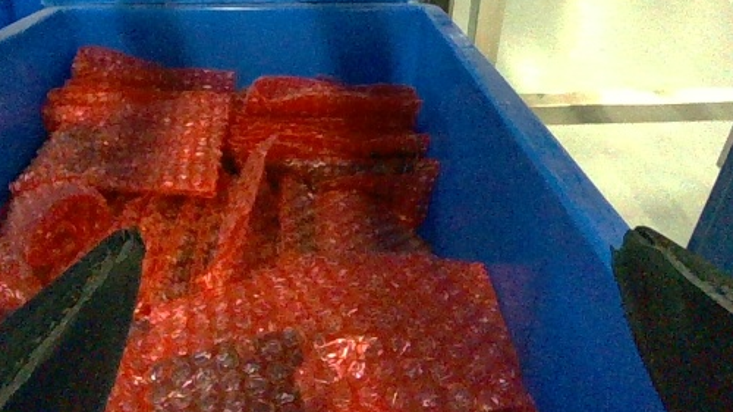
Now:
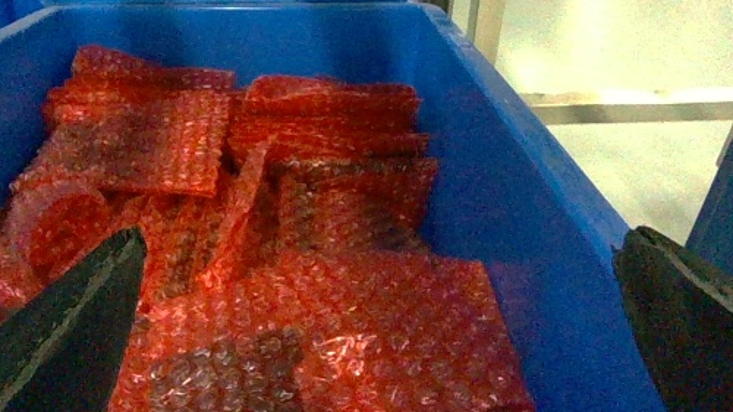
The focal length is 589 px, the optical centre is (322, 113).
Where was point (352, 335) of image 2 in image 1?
[353, 337]
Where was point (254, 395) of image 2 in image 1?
[255, 397]
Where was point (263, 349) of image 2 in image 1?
[263, 351]
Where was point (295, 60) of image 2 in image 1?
[295, 61]
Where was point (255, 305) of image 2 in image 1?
[256, 307]
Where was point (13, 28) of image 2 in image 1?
[14, 29]
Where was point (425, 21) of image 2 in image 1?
[426, 21]
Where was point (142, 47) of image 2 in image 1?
[143, 48]
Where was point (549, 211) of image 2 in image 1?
[550, 213]
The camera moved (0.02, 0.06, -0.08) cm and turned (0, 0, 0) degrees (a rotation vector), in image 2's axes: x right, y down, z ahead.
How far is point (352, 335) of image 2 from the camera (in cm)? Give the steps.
Same point in image 1: (353, 337)
Lens distortion: small
Without the rotation = (353, 337) rotated by (0, 0, 0) degrees = (353, 337)
Parallax in y = 337 - 335 = 2 px, too small to triangulate
Depth ≈ 23.3 cm
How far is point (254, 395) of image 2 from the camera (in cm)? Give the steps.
Same point in image 1: (255, 397)
Lens distortion: small
Without the rotation = (255, 397) rotated by (0, 0, 0) degrees = (255, 397)
Parallax in y = 397 - 395 = 2 px, too small to triangulate
Depth ≈ 22.0 cm
